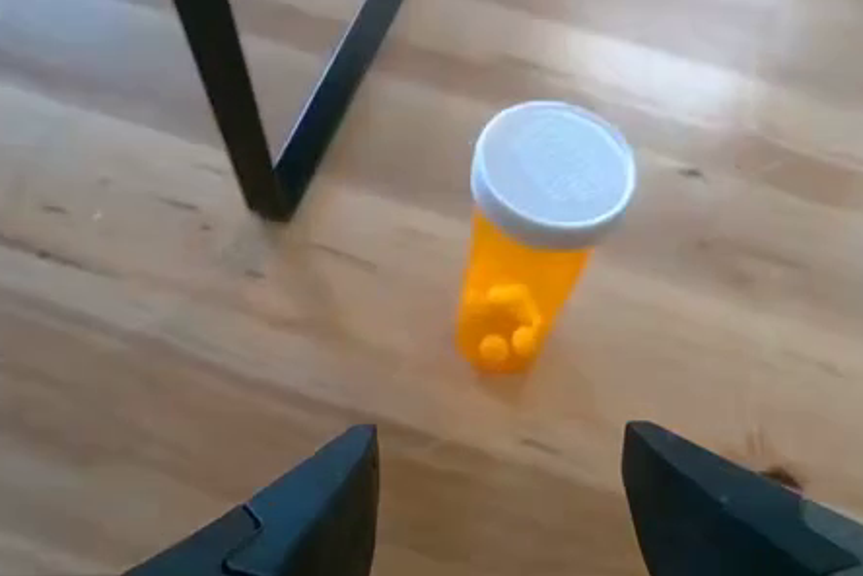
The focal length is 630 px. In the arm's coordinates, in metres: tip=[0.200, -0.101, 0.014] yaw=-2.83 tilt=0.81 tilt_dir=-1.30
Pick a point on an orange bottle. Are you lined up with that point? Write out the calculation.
Orange bottle: pixel (531, 252)
Going straight down, the gripper lands at: (493, 486)
Gap right in the image ≈ 0.001 m
Gap up in the image ≈ 0.026 m
Image right, in the arm's axes = (cos(yaw), sin(yaw)) = (cos(-2.83), sin(-2.83)) = (-0.952, -0.307)
Image up, in the arm's axes = (-sin(yaw), cos(yaw)) = (0.307, -0.952)
Move = gap right × image right + gap up × image up = 0.001 × (-0.952, -0.307) + 0.026 × (0.307, -0.952) = (0.007, -0.025) m
Goal = tip + move = (0.200, -0.101) + (0.007, -0.025) = (0.207, -0.126) m
Distance to move = √(0.007² + (-0.025)²) = 0.026 m
Lined up (within 0.02 m)? 0.026 ≥ 0.02, so no
